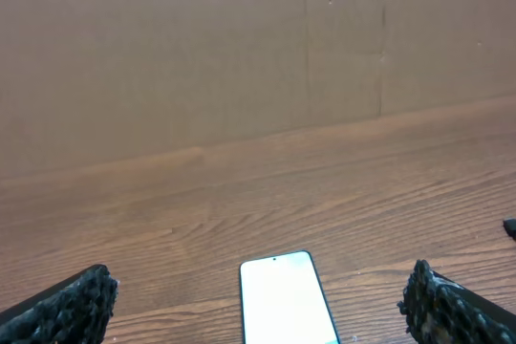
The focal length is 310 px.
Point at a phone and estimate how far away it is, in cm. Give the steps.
Pixel: (286, 310)
Edge pixels: (242, 302), (324, 297)
Apparent size = sqrt((324 - 242)**2 + (302 - 297)**2) = 82 px
Actual size ~ 7.5 cm
Depth = focal length * actual size / apparent size = 310 * 7.5 / 82 = 28.4 cm
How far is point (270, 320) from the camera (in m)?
0.263
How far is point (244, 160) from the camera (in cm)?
54.7
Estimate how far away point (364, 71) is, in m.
0.598
